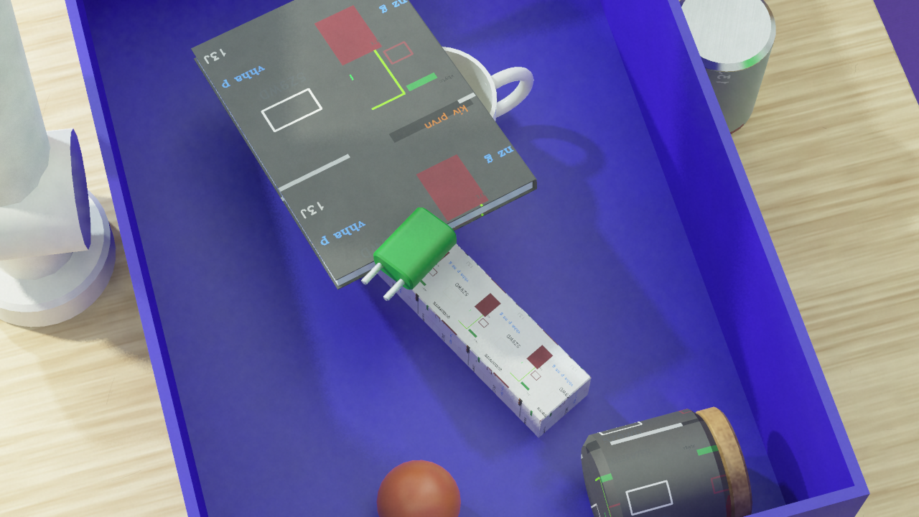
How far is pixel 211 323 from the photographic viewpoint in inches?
55.82

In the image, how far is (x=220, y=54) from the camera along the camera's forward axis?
1417 millimetres

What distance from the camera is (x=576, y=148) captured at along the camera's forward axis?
58.30 inches

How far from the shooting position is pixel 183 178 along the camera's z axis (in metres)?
1.466

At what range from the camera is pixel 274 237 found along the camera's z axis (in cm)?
144.7

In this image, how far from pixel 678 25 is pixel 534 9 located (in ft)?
0.724

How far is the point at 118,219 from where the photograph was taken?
4.155ft

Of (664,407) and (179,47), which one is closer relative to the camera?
(664,407)

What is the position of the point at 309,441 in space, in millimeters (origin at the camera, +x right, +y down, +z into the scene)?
(-105, 128, 1382)

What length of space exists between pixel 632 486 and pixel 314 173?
306mm

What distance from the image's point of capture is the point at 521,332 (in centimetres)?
138.0

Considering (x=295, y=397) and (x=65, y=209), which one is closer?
(x=65, y=209)

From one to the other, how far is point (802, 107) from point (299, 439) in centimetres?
46.0

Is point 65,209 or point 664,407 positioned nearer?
point 65,209

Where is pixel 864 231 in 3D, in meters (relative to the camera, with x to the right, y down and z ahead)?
(0.299, -0.020, 1.459)

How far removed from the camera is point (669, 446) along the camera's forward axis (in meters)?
1.294

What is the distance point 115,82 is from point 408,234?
1.054 ft
